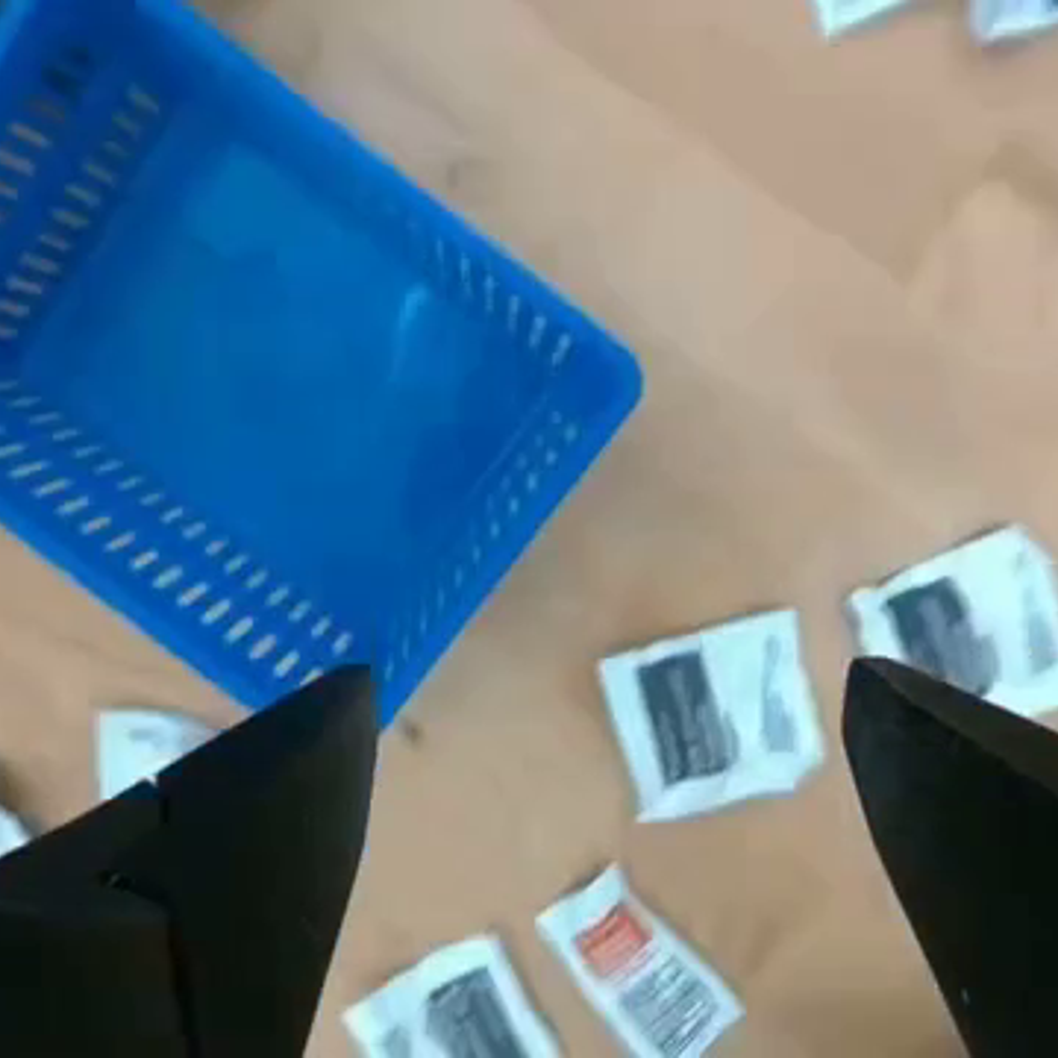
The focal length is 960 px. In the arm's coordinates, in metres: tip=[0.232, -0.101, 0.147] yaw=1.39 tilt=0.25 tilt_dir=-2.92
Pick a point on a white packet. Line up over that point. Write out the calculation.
White packet: at (659, 994)
Going straight down, the gripper lands at: (611, 533)
Gap right in the picture ≈ 0.017 m
Gap up in the picture ≈ -0.136 m
Picture right, in the arm's axes = (cos(yaw), sin(yaw)) = (cos(1.39), sin(1.39)) = (0.180, 0.984)
Picture up, in the arm's axes = (-sin(yaw), cos(yaw)) = (-0.984, 0.180)
Move = gap right * picture right + gap up * picture up = 0.017 * (0.180, 0.984) + (-0.136) * (-0.984, 0.180) = (0.137, -0.008) m
Target = tip + move = (0.232, -0.101) + (0.137, -0.008) = (0.369, -0.109) m
Distance to move = sqrt(0.137^2 + (-0.008)^2) = 0.137 m
Lined up to begin with (within 0.02 m)? 0.137 >= 0.02, so no
